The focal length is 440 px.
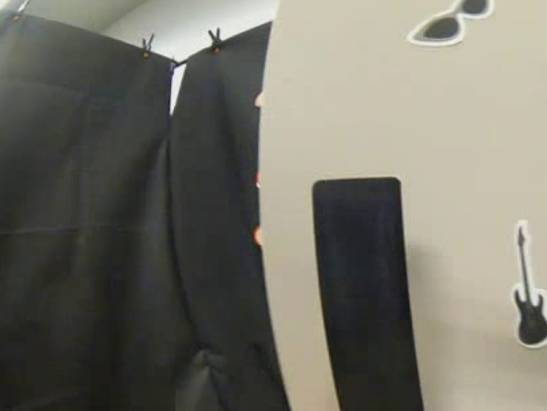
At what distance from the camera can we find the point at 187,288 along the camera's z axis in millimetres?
1086

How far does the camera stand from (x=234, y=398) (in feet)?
3.233

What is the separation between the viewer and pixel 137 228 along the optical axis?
3.478 ft

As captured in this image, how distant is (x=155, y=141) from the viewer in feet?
4.085

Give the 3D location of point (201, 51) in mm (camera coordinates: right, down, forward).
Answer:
(-316, -591, 1430)

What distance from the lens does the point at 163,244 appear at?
1.102m

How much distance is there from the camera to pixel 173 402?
86.9cm

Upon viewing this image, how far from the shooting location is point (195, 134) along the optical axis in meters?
1.331

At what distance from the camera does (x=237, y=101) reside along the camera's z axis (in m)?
1.298

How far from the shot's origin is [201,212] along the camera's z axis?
1.249 m

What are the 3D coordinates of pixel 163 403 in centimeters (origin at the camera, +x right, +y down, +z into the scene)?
(-29.1, 44.5, 85.1)

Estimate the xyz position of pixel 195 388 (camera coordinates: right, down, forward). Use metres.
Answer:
(-0.223, 0.448, 0.931)
